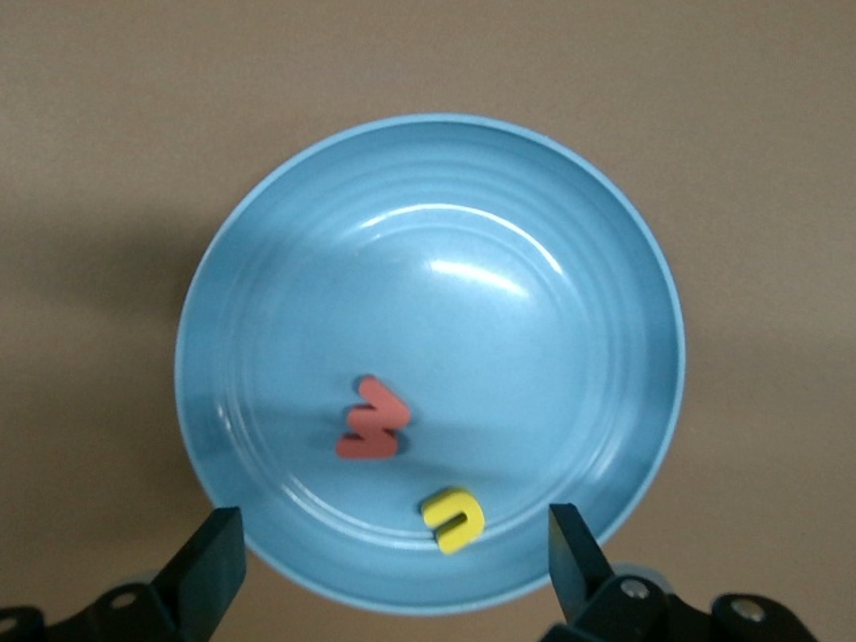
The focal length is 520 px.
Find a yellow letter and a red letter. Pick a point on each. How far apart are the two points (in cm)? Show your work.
Yellow letter: pixel (452, 519), depth ≈ 22.4 cm
Red letter: pixel (375, 420), depth ≈ 21.0 cm
Difference across the image ≈ 5.6 cm
Depth difference = 22.4 - 21.0 = 1.4 cm
Straight-line distance = √(difference across the image² + depth difference²) = √(5.6² + 1.4²) = 5.8 cm
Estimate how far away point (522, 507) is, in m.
0.23
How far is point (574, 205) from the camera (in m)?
0.20
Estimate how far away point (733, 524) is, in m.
0.25
